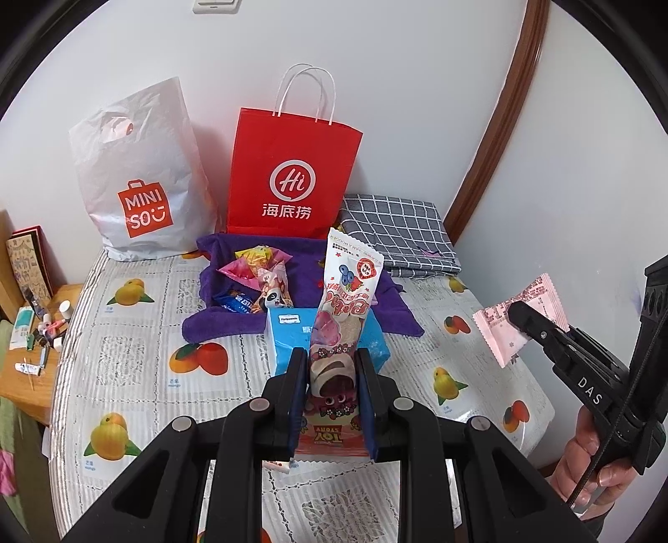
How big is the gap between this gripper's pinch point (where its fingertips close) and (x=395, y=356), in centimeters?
30.1

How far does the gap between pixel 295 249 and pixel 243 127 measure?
0.264 metres

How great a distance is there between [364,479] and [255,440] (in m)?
0.263

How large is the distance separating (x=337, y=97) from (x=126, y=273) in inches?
21.44

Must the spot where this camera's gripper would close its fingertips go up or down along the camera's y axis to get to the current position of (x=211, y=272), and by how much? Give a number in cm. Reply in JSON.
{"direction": "up", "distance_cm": 6.3}

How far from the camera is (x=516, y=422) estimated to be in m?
0.338

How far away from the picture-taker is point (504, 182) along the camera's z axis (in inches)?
23.56

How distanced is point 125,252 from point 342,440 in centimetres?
50.2

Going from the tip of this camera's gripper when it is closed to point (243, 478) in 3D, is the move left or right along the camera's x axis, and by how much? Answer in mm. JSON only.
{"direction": "left", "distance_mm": 19}

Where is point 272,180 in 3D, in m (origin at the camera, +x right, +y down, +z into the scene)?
(-0.101, -0.197, 0.423)

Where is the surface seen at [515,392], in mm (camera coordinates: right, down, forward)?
(382, 209, 392)

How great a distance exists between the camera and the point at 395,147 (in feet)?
1.839

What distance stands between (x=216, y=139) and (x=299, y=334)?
422 millimetres

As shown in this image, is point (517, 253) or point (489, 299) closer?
point (517, 253)

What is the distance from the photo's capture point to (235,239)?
1.532 ft

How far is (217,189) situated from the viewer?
49.7cm

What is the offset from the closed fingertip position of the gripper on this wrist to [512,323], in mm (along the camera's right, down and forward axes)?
(144, -9, 32)

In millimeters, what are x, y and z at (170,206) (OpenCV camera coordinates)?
(-263, -138, 352)

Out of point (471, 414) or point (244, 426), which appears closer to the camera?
point (244, 426)

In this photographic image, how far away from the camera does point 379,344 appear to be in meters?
0.334

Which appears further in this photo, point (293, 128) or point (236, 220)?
point (236, 220)

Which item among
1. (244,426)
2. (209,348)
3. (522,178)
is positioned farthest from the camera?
(522,178)

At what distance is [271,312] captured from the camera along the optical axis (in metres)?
0.327

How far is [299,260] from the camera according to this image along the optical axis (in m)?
0.513

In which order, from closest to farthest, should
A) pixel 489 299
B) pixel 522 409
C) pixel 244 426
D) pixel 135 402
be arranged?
pixel 244 426 < pixel 135 402 < pixel 522 409 < pixel 489 299

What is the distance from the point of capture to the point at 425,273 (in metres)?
0.593

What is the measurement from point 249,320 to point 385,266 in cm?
31.1
